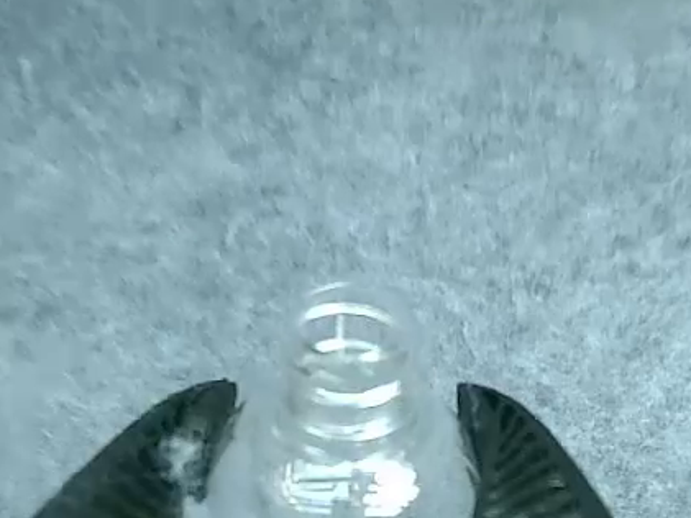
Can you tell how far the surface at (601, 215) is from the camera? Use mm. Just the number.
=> 212
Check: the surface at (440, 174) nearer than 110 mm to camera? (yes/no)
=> No
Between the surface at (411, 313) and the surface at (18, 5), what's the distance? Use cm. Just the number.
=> 13.5
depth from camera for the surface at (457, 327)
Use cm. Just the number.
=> 22.0
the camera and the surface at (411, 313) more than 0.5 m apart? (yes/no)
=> No
